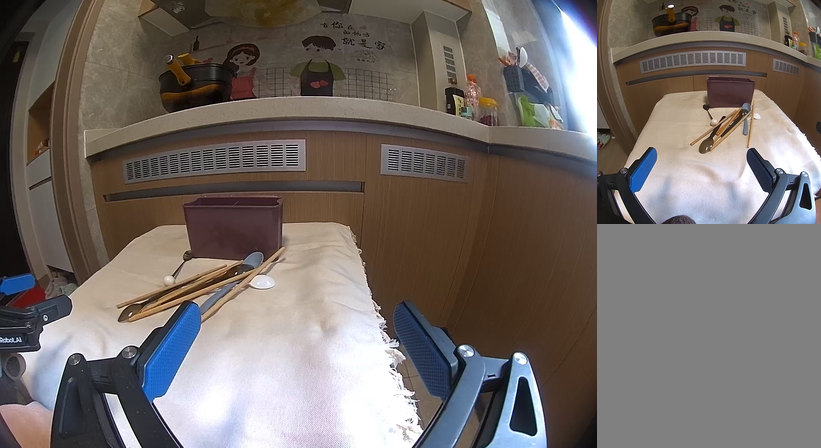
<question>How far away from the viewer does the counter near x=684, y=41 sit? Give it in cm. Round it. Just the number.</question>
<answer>42</answer>
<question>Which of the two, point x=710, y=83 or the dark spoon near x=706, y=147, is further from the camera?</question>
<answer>point x=710, y=83</answer>
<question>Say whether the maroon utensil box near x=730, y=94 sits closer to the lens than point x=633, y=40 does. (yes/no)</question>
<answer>Yes.</answer>
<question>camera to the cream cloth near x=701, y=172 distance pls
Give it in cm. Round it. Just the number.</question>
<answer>19</answer>
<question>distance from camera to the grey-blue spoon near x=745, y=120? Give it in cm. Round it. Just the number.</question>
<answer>33</answer>
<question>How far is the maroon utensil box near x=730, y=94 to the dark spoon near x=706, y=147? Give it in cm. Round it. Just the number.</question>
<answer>22</answer>
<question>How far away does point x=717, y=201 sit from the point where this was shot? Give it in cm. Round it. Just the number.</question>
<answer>13</answer>
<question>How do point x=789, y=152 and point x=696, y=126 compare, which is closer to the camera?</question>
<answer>point x=789, y=152</answer>
